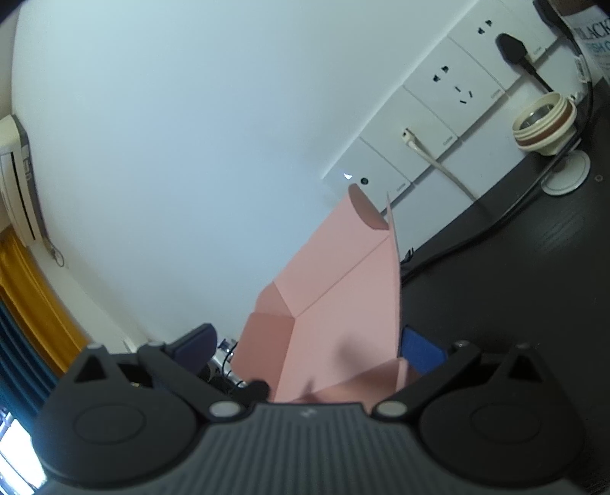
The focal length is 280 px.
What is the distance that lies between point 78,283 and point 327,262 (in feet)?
5.66

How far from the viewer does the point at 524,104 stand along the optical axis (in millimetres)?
207

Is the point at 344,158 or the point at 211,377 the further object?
the point at 211,377

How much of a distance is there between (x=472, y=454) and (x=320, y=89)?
0.36m

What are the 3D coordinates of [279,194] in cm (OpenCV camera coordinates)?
(-4.1, -9.9, 42.5)

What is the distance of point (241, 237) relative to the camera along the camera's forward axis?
51.4 centimetres

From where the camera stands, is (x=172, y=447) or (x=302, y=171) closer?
(x=172, y=447)

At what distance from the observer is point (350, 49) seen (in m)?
0.26

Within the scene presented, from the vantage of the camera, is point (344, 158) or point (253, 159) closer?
point (344, 158)

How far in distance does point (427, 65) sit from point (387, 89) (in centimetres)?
5.9

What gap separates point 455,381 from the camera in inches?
2.64

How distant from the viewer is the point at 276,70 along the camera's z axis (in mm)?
306

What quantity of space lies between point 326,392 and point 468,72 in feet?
1.11

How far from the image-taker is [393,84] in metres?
0.27

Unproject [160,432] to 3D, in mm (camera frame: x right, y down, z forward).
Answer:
(-29, 35, 43)

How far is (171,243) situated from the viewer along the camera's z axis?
2.037 ft

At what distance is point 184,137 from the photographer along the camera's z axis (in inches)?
16.73

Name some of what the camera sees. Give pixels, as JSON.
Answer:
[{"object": "white disc", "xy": [566, 171]}, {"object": "cream lid", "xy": [545, 122]}]
